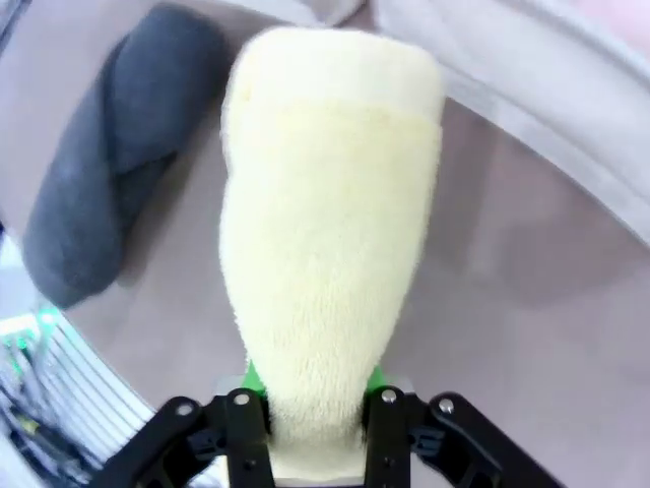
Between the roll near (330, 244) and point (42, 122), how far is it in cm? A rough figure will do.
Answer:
Approximately 41 cm.
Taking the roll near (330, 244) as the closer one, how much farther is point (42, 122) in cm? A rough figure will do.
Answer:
Approximately 21 cm.
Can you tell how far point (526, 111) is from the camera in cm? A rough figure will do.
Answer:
Approximately 18 cm.
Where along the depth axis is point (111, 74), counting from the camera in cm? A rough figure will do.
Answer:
Approximately 19 cm.
